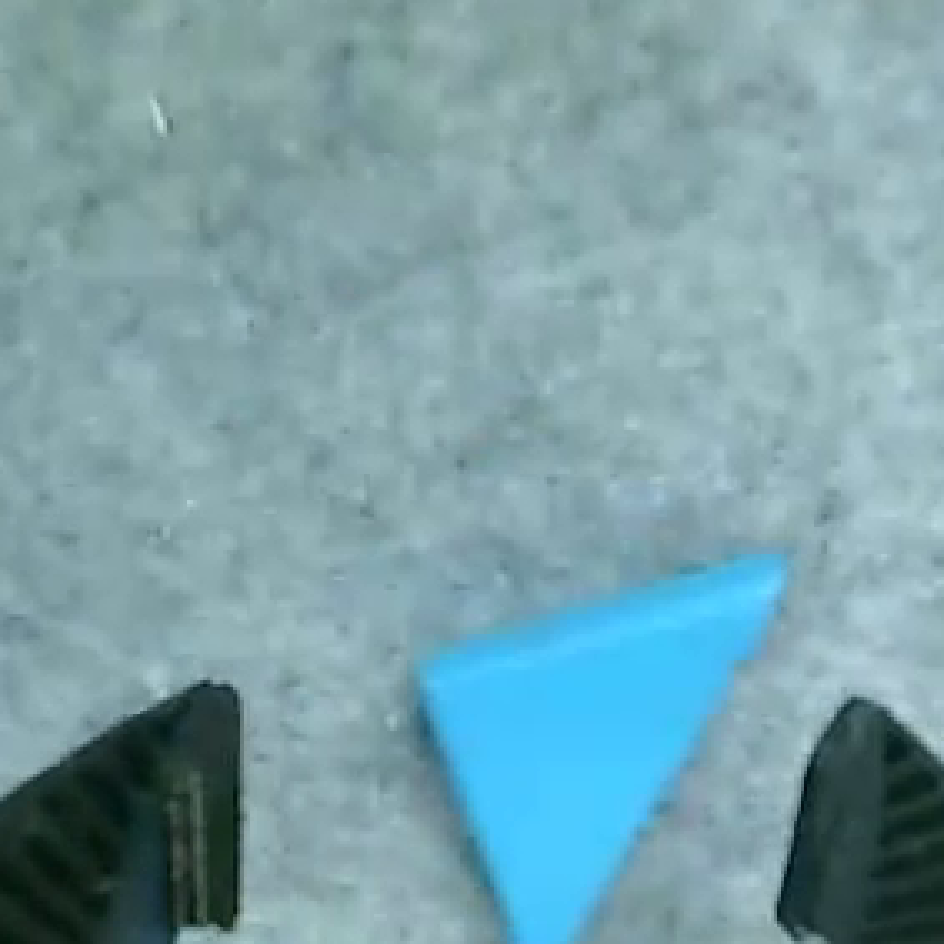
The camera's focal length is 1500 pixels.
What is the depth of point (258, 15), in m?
0.136
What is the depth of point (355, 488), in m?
0.143
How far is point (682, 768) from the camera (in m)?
0.145
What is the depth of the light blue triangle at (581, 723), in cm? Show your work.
Physical span ≈ 2.3 cm
Endpoints: (456, 648), (673, 779)
Span in pixels = √((673 - 456)² + (779 - 648)²) = 253 px
Depth = focal length × physical span / span in pixels = 1500 × 2.3 / 253 = 13.6 cm
